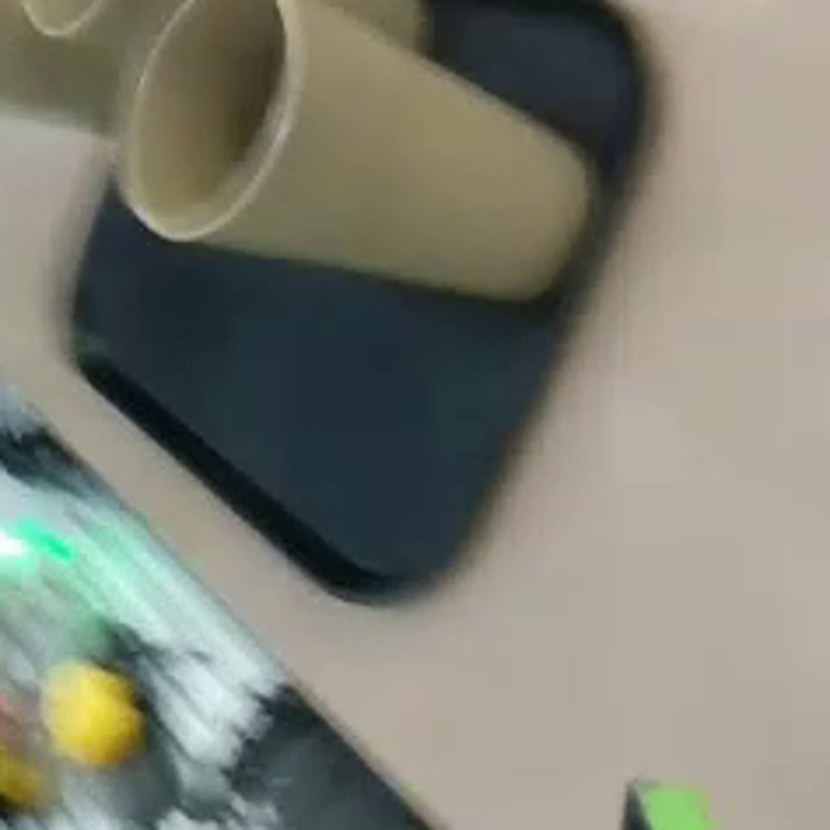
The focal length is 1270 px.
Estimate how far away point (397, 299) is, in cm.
52.7
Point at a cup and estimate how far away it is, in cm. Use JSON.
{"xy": [288, 131], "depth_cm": 35.0}
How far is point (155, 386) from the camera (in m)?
0.66
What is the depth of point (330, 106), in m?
0.36
